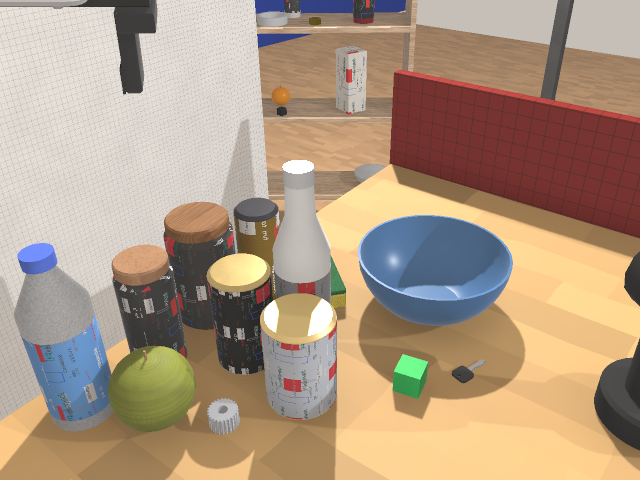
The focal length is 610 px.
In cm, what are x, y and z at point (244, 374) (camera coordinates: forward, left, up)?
(66.9, 8.2, -14.6)

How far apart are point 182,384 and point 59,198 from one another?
1.677ft

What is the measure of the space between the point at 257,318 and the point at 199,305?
0.356ft

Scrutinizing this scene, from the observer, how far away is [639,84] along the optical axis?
12.933 feet

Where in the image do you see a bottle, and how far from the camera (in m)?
(62,341), 0.554 m

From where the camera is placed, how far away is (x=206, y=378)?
671mm

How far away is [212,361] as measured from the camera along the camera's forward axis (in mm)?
693

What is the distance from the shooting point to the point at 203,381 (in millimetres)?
668

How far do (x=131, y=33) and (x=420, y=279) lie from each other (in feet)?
1.862

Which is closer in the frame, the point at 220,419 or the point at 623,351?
the point at 220,419

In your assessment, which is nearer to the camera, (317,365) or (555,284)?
(317,365)

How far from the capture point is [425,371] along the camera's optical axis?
25.37 inches

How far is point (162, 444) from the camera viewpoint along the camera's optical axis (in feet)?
1.961

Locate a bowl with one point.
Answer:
[434,268]

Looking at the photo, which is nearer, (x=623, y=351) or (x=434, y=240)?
(x=623, y=351)

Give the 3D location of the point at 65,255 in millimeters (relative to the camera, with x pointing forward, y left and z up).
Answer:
(1007, 418, -25)

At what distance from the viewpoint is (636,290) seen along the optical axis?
1.812 ft

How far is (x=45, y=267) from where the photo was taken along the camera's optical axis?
20.97 inches

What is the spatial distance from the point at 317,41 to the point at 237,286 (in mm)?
4641
